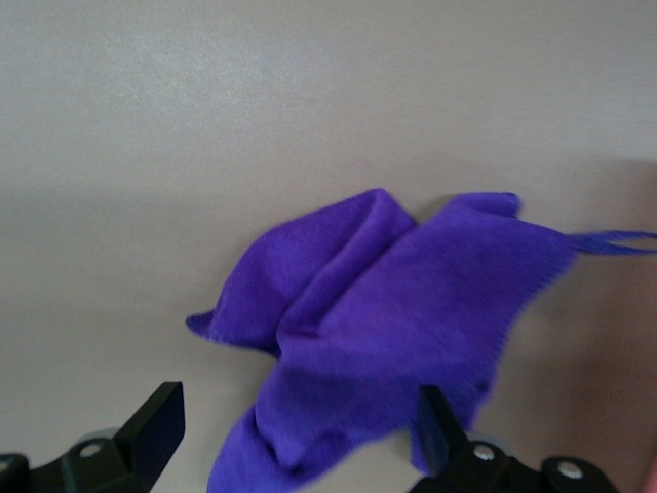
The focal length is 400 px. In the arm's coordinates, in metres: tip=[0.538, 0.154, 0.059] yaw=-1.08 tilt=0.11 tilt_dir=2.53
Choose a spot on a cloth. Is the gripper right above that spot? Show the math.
Cloth: at (390, 329)
Spot straight below the gripper: (312, 364)
Offset right in the image ≈ 0.036 m
Offset up in the image ≈ 0.017 m
Image right, in the arm's axes = (cos(yaw), sin(yaw)) = (cos(-1.08), sin(-1.08)) = (0.471, -0.882)
Image up, in the arm's axes = (-sin(yaw), cos(yaw)) = (0.882, 0.471)
Move = offset right × image right + offset up × image up = 0.036 × (0.471, -0.882) + 0.017 × (0.882, 0.471) = (0.032, -0.024) m
Target = tip + move = (0.538, 0.154) + (0.032, -0.024) = (0.570, 0.130) m
Distance to move = √(0.032² + (-0.024)²) = 0.040 m
Lined up (within 0.02 m)? 0.040 ≥ 0.02, so no
